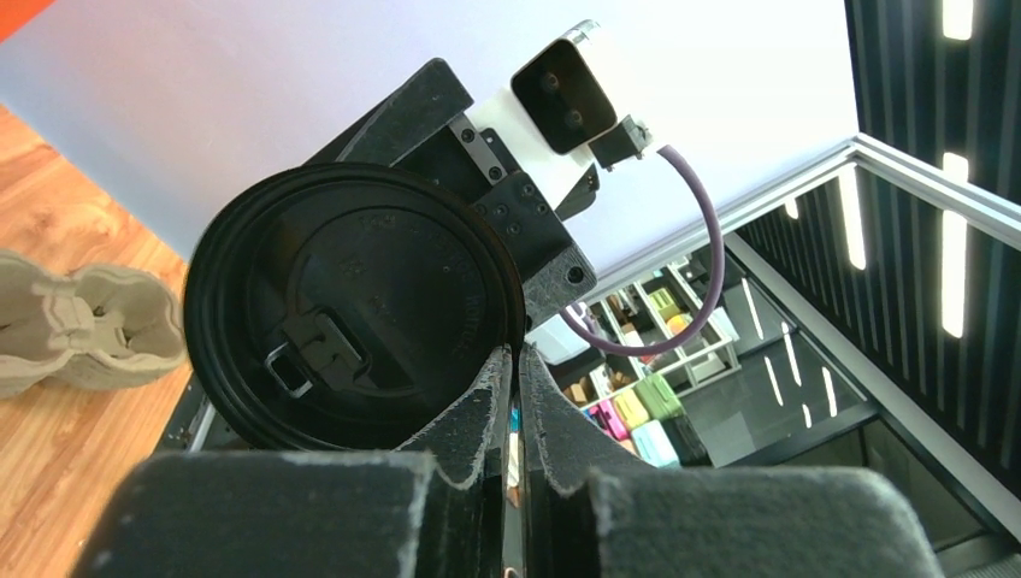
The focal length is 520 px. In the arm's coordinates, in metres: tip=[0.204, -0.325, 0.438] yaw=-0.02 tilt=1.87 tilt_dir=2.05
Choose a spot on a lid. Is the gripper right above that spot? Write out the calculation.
Lid: pixel (355, 300)
Where the gripper would land: (345, 451)
Error right in the image ≈ -0.035 m
Error up in the image ≈ 0.017 m
Image right, in the arm's axes = (cos(yaw), sin(yaw)) = (cos(-0.02), sin(-0.02)) = (1.000, -0.020)
Image up, in the arm's axes = (-sin(yaw), cos(yaw)) = (0.020, 1.000)
Move = error right * image right + error up * image up = -0.035 * (1.000, -0.020) + 0.017 * (0.020, 1.000) = (-0.035, 0.018) m
Target = tip + move = (0.204, -0.325) + (-0.035, 0.018) = (0.169, -0.307) m
Distance to move = sqrt((-0.035)^2 + 0.018^2) = 0.039 m
Lined up (within 0.02 m)? 0.039 >= 0.02, so no
